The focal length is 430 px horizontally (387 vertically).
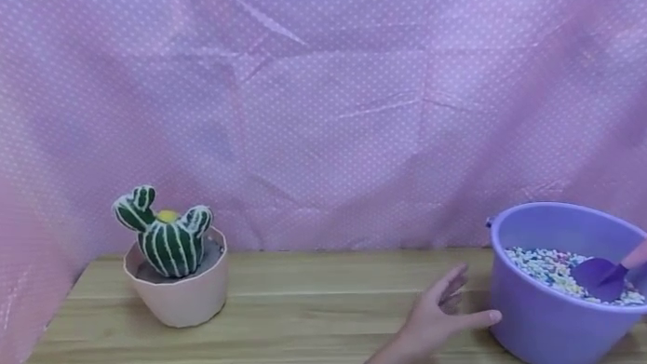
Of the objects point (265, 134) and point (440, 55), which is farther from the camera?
point (265, 134)

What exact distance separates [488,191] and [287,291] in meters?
0.37

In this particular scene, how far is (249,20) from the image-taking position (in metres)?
0.53

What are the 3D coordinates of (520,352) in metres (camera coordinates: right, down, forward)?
(0.257, 0.247, 0.557)

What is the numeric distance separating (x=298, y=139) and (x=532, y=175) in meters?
0.38

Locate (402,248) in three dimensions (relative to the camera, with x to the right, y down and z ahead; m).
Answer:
(0.143, 0.135, 0.780)

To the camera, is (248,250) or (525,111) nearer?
(525,111)

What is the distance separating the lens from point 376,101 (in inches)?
23.96

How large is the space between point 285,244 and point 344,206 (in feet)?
0.47

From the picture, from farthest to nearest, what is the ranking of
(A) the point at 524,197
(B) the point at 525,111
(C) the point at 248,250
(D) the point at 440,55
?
(C) the point at 248,250, (A) the point at 524,197, (B) the point at 525,111, (D) the point at 440,55

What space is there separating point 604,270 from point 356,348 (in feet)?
1.14

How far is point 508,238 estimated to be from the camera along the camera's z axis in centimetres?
60.9

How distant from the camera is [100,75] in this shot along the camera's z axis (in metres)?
0.56

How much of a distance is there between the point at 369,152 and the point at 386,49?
0.17 m

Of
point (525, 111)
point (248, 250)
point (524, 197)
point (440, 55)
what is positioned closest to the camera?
point (440, 55)

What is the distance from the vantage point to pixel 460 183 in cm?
67.0

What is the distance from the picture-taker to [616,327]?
47.9cm

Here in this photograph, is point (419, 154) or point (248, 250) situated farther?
point (248, 250)

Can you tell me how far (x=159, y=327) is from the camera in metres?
0.63

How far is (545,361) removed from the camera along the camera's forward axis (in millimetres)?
548

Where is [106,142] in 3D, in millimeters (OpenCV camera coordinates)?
(-306, -62, 620)

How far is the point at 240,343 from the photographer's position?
0.60 metres

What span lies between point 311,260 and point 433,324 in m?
0.29
